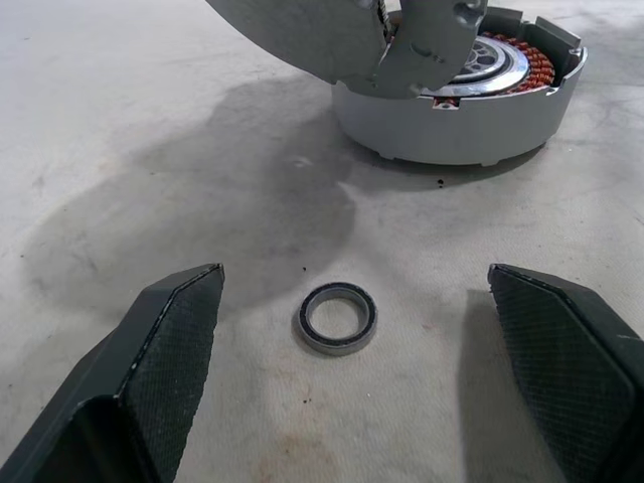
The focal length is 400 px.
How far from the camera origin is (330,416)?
89 mm

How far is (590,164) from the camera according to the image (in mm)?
144

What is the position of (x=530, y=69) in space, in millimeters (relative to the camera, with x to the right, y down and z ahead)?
(81, -68, 151)

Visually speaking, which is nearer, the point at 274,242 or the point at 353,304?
the point at 353,304

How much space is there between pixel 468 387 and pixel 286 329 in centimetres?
4.7

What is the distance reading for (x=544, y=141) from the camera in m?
0.16

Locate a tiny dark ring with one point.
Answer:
(339,317)

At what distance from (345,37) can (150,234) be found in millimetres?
89

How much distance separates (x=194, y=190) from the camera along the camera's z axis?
15.1cm

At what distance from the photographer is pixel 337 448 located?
8.4 cm

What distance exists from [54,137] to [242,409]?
0.569ft

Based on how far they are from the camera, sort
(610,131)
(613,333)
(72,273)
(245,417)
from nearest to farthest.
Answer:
(613,333) → (245,417) → (72,273) → (610,131)

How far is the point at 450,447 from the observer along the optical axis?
3.25 inches

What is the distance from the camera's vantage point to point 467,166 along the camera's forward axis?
0.491 ft

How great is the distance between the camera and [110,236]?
0.447ft

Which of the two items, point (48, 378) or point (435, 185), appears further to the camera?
point (435, 185)

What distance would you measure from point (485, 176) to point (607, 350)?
0.09 metres

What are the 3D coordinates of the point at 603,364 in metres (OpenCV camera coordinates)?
(0.044, 0.019, 0.061)
